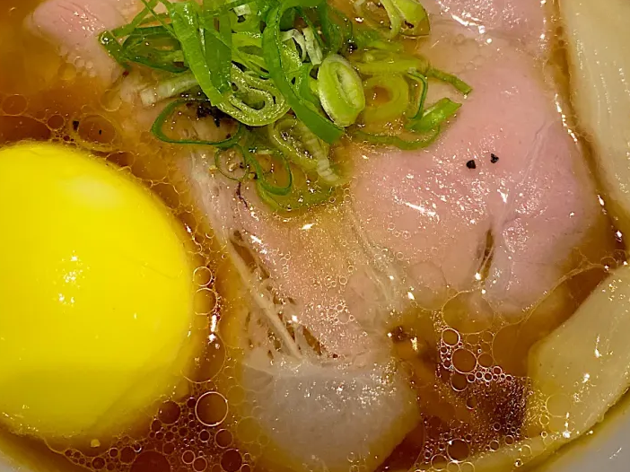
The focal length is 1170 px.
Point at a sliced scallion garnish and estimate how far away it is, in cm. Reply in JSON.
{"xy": [285, 65], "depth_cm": 20.9}
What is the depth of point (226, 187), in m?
0.214
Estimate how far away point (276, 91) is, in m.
0.207
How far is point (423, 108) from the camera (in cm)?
21.4
